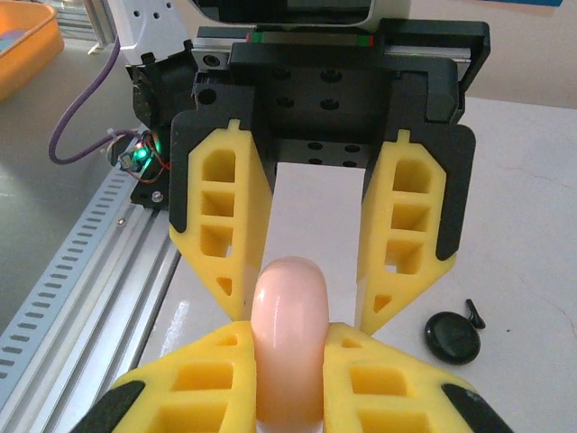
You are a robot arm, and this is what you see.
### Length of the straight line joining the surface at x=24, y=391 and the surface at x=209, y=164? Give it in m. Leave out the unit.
0.318

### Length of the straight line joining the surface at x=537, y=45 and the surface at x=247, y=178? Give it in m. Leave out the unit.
0.730

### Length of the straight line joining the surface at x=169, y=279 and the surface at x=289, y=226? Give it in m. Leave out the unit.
0.147

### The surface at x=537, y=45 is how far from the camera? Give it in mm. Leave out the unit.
608

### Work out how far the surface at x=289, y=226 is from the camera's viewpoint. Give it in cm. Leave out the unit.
42.1

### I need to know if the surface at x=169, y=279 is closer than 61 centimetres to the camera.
yes

